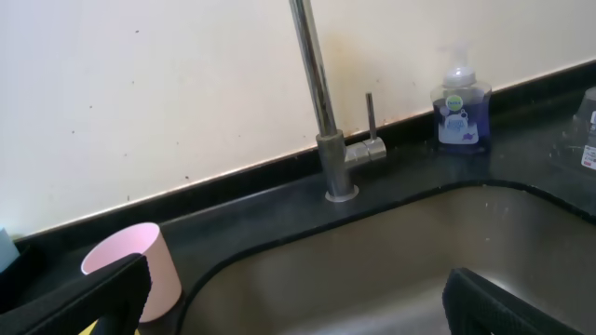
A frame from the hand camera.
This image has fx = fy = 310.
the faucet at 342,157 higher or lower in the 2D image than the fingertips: higher
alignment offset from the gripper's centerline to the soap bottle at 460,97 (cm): 23 to the right, 4 down
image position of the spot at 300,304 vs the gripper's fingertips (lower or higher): lower
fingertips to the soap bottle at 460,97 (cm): 43
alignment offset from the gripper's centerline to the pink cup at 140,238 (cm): 18 to the left, 15 down
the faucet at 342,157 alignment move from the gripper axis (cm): 5 to the right, 10 down
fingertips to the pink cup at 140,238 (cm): 30
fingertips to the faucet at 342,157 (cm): 31
